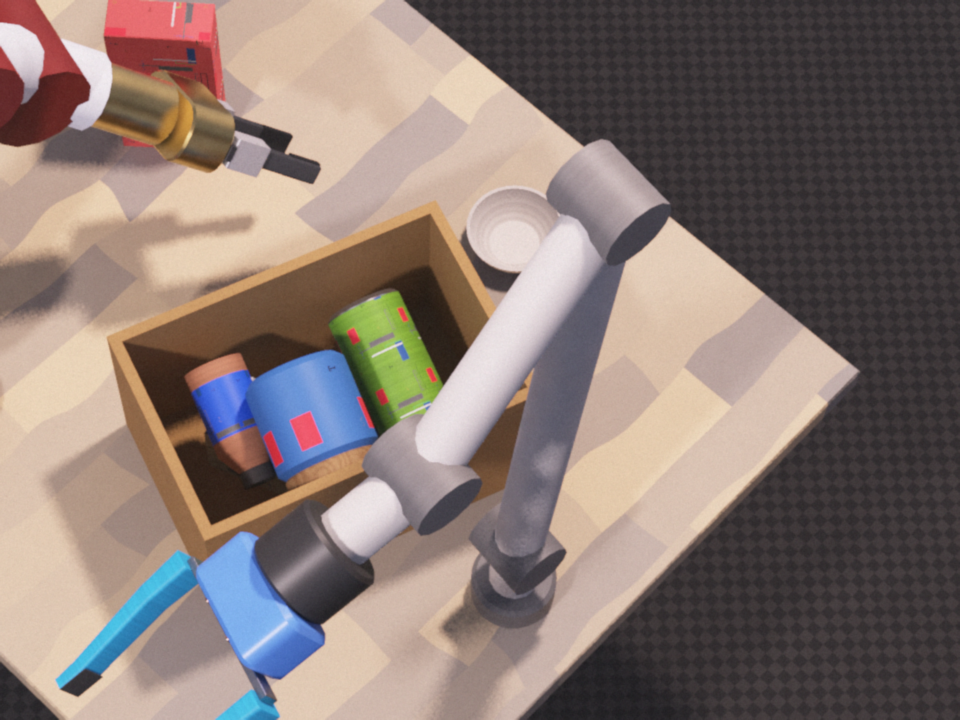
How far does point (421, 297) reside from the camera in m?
2.23

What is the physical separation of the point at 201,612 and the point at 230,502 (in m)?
0.10

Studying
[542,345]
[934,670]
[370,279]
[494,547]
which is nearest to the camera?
[542,345]

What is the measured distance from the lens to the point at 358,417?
2020mm

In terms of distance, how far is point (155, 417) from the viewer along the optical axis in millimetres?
2005

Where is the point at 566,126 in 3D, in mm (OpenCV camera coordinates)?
(110, -298, 3173)

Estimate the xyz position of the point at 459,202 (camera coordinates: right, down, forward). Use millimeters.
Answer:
(-19, -146, 2299)

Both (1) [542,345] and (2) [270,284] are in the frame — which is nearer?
(1) [542,345]

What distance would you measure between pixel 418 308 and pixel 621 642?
757 mm

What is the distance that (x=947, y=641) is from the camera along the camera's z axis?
287.9cm

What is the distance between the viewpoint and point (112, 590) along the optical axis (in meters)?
2.12

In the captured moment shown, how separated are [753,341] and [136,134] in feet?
1.93

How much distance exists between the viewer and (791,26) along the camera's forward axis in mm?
3252

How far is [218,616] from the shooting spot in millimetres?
1659

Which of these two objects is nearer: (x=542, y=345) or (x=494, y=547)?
(x=542, y=345)

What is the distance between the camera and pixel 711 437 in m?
2.20

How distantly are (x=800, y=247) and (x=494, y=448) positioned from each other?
3.663 ft

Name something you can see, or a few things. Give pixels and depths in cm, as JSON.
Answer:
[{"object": "bottle", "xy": [231, 418], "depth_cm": 205.6}, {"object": "can", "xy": [386, 357], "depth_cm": 207.5}]
